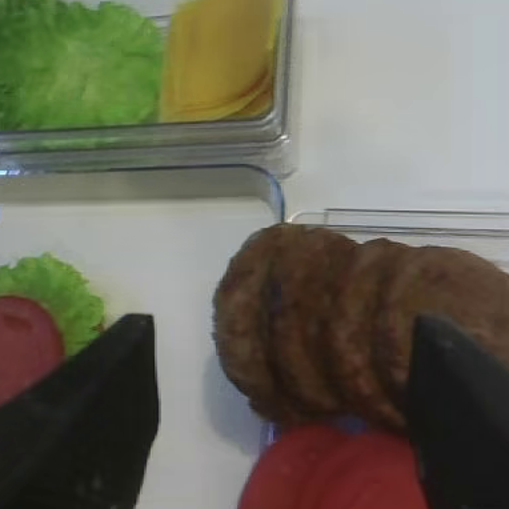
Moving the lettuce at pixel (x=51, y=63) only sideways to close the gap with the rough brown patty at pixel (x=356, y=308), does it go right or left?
right
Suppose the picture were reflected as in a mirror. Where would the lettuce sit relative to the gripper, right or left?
right
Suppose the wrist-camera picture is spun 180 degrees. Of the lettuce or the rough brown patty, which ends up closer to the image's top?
the rough brown patty
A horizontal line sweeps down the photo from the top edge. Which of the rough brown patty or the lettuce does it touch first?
the lettuce
